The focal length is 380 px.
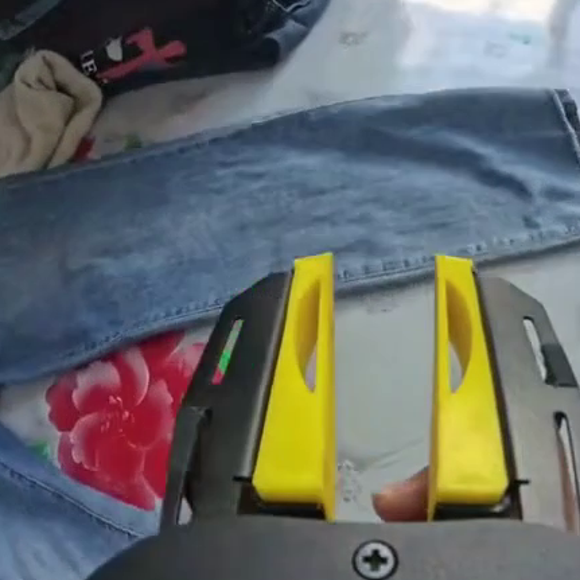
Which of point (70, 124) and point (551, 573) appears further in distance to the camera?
point (70, 124)

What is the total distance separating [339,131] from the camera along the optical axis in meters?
0.40

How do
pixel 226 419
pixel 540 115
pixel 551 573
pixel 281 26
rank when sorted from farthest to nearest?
1. pixel 281 26
2. pixel 540 115
3. pixel 226 419
4. pixel 551 573

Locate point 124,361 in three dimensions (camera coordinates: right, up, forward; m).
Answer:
(-0.173, -0.074, 0.376)

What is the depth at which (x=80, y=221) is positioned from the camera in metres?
0.47

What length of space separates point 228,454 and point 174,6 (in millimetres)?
535

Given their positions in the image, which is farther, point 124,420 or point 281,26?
point 281,26

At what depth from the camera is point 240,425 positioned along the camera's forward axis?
7.4 cm

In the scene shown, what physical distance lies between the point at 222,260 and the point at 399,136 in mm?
229

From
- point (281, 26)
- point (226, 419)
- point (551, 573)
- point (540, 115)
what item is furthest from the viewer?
point (281, 26)

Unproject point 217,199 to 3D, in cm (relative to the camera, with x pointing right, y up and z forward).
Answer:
(-8.4, 9.9, 41.8)

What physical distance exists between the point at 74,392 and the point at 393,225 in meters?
0.38

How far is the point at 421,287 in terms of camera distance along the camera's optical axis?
321mm

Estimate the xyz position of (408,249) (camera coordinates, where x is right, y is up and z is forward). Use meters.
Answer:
(0.109, 0.037, 0.337)

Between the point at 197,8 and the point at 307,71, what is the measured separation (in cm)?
17.3

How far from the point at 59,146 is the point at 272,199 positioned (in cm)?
39.2

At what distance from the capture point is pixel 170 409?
1.128 feet

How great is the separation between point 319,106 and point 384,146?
0.11 m

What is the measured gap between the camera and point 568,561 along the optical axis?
37 millimetres

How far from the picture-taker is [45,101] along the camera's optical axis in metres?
0.50

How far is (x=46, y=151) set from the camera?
0.51m

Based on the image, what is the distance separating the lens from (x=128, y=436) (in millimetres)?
347
